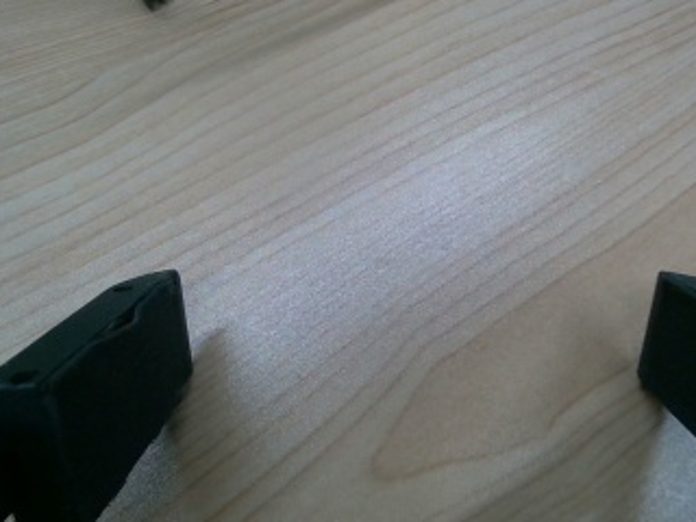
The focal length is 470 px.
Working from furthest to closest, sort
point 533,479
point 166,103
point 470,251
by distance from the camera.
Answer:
point 166,103 > point 470,251 > point 533,479

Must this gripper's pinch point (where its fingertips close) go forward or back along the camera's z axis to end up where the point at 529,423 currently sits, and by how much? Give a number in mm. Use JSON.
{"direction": "back", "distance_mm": 21}

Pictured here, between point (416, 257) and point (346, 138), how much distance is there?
3.9 centimetres

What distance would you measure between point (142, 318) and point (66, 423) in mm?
19

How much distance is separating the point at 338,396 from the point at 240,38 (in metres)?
0.111

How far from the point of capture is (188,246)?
0.364 feet

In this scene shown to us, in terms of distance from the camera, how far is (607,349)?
9.7 cm

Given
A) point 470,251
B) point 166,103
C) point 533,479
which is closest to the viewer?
point 533,479

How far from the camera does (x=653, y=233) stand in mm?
109

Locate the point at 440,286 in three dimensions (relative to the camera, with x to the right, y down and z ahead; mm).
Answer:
(21, 6, 105)

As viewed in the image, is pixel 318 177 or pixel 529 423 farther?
pixel 318 177

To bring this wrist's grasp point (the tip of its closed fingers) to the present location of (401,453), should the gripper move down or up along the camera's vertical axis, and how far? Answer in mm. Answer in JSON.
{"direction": "down", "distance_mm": 30}

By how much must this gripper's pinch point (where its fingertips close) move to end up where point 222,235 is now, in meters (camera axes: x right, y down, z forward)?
(-0.044, -0.012, 0.000)

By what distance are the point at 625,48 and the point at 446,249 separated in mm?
90

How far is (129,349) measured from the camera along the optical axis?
0.071m

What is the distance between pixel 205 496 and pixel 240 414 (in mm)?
16

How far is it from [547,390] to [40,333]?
4.23 inches

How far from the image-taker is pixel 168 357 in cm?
8.0

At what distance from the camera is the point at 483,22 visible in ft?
0.471

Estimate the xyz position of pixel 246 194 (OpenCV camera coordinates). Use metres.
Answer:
(-0.025, -0.016, 0.117)

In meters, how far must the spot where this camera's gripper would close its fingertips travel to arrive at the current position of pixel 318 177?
0.036

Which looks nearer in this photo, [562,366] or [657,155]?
[562,366]

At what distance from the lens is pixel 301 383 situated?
96 mm

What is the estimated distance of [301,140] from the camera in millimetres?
125

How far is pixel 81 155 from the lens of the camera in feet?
0.407

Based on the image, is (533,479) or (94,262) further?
(94,262)

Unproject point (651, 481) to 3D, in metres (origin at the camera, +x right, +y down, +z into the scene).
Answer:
(0.057, 0.041, 0.086)
